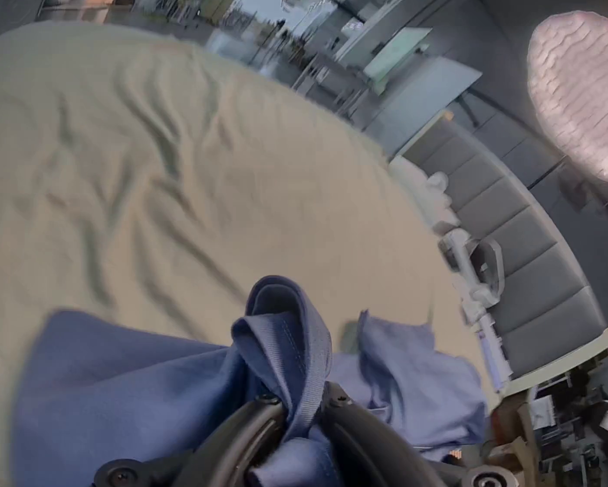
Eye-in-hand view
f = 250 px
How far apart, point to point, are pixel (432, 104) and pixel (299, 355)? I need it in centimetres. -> 317.6
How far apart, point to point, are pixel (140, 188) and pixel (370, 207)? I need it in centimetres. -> 41.2
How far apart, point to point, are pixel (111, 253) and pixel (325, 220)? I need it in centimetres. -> 26.2
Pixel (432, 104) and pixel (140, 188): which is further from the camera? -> pixel (432, 104)
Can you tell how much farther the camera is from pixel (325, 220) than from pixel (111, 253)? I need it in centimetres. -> 20.1
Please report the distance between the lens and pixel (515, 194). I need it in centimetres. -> 62.4
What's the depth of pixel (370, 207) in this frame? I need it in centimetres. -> 48.9
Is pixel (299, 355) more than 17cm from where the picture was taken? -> no
